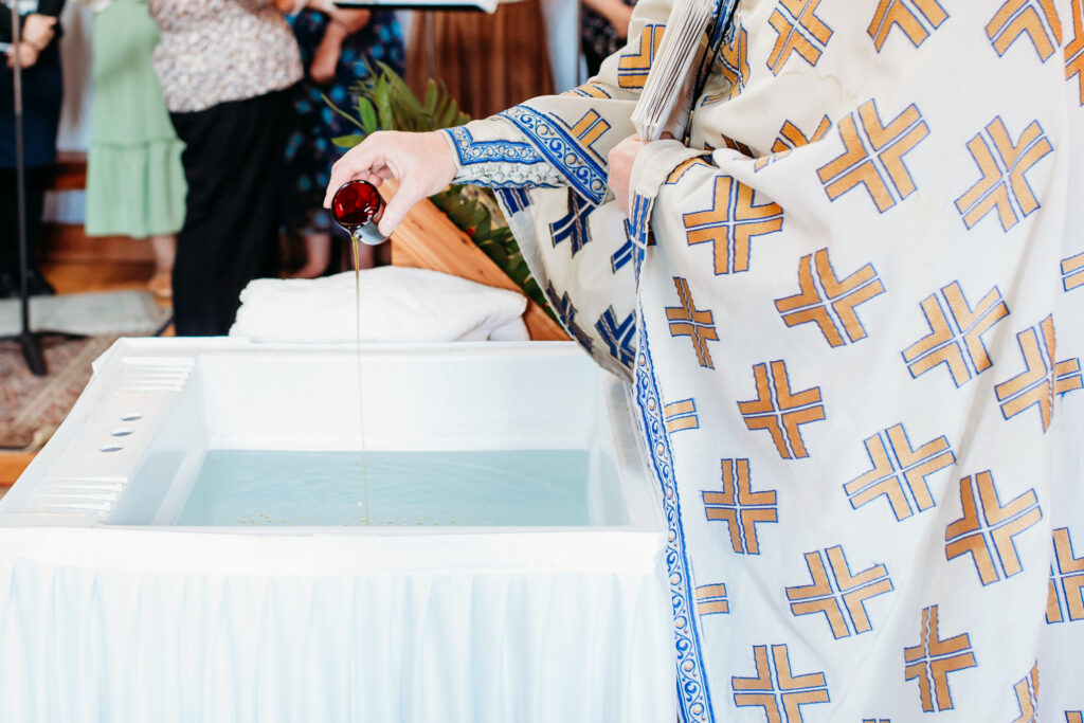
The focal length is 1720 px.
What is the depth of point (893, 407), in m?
1.67
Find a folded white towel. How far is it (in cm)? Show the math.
Pixel: (379, 308)
Endpoints: (238, 310), (525, 308)
Size in the image = √((525 - 238)² + (310 - 308)²) = 287 px
True size ≈ 38.0 cm
Depth = focal length × true size / size in the image = 1720 × 38.0 / 287 = 227.7 cm
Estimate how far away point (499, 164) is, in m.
1.89
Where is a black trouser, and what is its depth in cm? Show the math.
Pixel: (228, 206)
Endpoints: (204, 333), (252, 97)
Size in the image = √((252 - 204)² + (333 - 97)²) = 241 px
True size ≈ 52.6 cm
Depth = focal length × true size / size in the image = 1720 × 52.6 / 241 = 375.4 cm
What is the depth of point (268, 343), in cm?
221.4
